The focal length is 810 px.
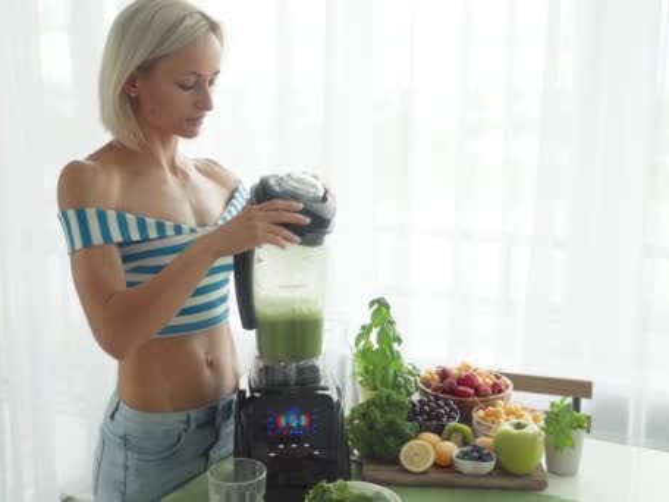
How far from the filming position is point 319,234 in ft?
4.28

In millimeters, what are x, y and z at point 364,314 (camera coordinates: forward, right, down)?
(2457, 91, 193)

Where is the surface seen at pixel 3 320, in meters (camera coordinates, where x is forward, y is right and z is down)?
(2.88, -1.16, 0.24)

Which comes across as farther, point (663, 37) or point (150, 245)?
point (663, 37)

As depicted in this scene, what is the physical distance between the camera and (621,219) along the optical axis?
7.10ft

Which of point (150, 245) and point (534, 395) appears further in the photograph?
point (534, 395)

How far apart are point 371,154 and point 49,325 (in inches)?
51.6

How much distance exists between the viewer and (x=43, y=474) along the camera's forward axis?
2912 mm

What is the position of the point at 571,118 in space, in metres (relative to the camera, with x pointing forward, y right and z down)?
(2.15, 0.63, -0.35)

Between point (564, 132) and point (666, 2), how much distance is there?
40cm

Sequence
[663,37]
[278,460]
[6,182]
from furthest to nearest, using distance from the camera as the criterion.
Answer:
[6,182] → [663,37] → [278,460]

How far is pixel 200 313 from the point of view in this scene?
1487 millimetres

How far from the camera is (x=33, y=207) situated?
2791 mm

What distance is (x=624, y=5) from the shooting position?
6.78ft

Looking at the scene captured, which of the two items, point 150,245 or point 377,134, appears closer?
point 150,245

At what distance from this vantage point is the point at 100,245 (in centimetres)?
133

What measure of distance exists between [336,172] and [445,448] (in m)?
1.16

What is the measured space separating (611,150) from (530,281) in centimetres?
41

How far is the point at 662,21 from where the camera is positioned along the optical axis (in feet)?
6.62

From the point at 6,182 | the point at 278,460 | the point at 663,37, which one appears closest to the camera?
the point at 278,460

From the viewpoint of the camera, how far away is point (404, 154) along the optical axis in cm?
232

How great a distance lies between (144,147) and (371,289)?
1.09 meters

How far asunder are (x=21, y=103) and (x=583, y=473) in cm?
212
